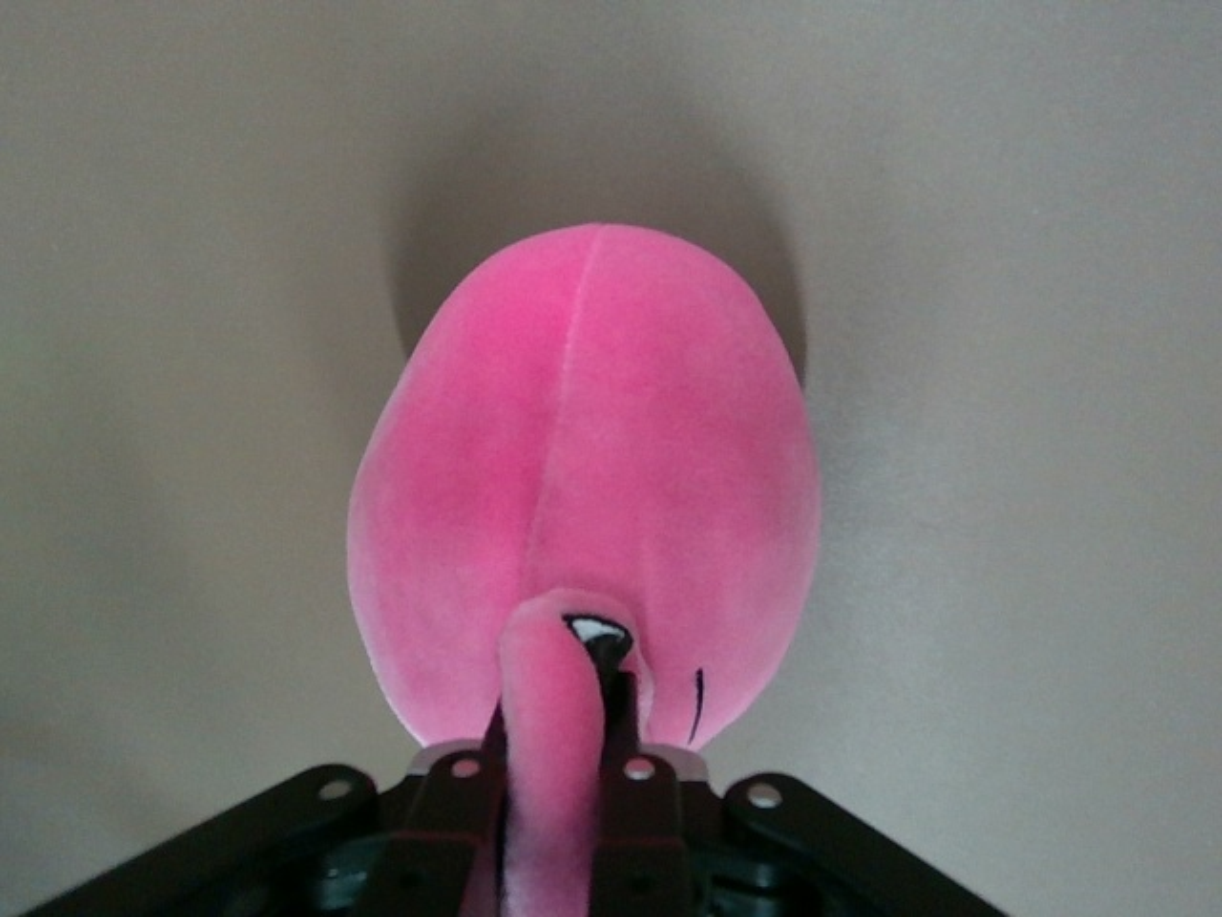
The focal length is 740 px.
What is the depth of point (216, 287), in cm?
28.9
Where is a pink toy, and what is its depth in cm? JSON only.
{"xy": [592, 449], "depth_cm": 16.5}
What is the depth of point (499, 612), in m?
0.16
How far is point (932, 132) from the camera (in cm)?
20.5
